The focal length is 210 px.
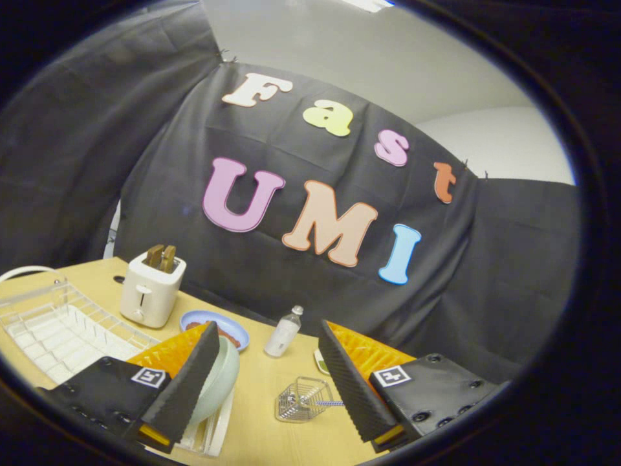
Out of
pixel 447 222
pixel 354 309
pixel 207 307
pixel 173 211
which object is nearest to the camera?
pixel 207 307

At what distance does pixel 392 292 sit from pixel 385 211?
42.4 centimetres

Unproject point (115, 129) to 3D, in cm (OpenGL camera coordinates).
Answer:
(-75.6, 51.4, -47.3)

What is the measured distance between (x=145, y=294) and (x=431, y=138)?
1.600 meters

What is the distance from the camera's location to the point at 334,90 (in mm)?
929

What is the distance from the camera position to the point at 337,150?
888mm

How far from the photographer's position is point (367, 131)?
0.930m

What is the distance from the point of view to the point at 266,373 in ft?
1.386

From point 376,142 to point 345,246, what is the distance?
60.6 centimetres

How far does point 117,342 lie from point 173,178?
759 millimetres

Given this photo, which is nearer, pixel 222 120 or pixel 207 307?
pixel 207 307

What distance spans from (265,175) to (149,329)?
2.454 feet

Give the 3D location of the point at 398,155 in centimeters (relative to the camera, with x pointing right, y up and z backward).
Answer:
(47.4, 45.9, -96.9)

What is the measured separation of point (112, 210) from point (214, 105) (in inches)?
29.61

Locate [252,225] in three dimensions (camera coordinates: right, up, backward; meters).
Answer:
(-0.224, 0.034, -0.805)

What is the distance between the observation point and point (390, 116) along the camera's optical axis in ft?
3.254

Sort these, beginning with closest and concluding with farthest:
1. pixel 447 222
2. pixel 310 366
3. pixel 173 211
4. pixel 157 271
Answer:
pixel 157 271
pixel 310 366
pixel 173 211
pixel 447 222

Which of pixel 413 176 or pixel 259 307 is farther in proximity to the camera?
pixel 413 176

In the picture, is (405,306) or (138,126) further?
(405,306)

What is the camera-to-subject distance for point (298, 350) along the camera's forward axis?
1.982 feet

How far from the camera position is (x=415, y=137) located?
101.6cm

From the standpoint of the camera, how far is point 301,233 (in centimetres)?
84.1

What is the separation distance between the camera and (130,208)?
69.8 centimetres
